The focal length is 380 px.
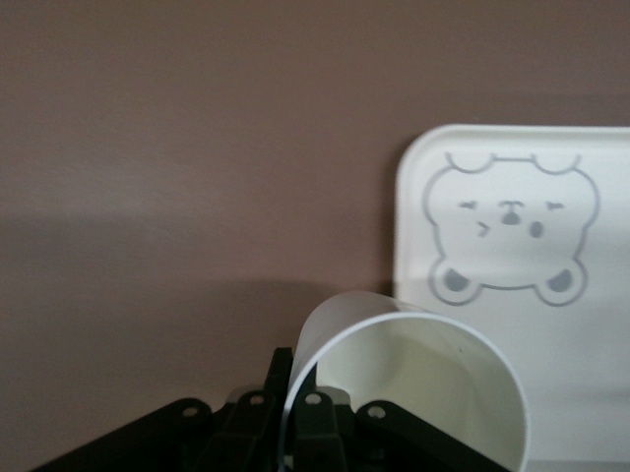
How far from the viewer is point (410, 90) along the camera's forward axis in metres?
0.222

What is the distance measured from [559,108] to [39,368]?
35.1 cm

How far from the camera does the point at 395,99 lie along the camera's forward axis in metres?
0.223

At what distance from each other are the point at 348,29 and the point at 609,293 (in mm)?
221

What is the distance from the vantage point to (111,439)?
0.098 meters

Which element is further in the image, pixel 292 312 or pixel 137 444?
pixel 292 312

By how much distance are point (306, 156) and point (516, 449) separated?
0.171m

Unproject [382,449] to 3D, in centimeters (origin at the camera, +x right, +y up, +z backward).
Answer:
(1.8, -5.7, -10.3)

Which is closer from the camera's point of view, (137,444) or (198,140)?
(137,444)

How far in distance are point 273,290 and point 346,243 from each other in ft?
0.173

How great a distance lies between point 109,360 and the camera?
0.765ft

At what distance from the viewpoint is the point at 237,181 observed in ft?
0.742

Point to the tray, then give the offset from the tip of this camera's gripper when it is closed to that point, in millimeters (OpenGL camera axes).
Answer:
(591,344), offset (176, -1, -65)

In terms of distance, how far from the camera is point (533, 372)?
0.231 m

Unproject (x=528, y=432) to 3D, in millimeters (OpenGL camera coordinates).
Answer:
(71, -65, -128)

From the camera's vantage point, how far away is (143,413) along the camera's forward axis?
23.5 centimetres

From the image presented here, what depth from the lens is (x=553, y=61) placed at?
0.725ft
